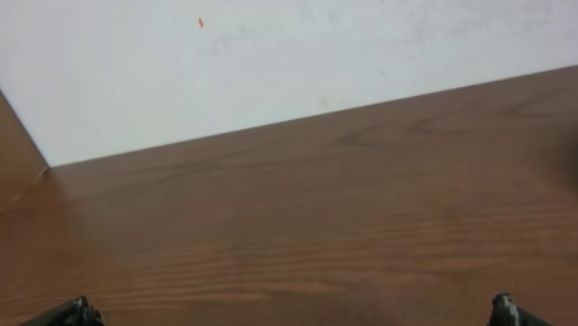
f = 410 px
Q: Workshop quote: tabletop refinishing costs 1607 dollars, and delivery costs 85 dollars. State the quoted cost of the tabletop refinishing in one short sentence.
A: The tabletop refinishing costs 1607 dollars.
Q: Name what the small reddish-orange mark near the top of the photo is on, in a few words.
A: On the white wall
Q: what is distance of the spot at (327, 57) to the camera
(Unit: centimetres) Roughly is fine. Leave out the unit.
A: 58
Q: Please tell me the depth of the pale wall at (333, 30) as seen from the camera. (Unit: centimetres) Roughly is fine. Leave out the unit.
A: 56
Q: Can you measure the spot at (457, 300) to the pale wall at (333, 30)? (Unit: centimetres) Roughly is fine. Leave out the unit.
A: 40
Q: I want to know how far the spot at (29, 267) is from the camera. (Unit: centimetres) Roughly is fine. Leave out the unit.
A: 45
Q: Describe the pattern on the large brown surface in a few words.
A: Streaky wood grain
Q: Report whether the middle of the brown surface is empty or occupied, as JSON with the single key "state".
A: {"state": "empty"}
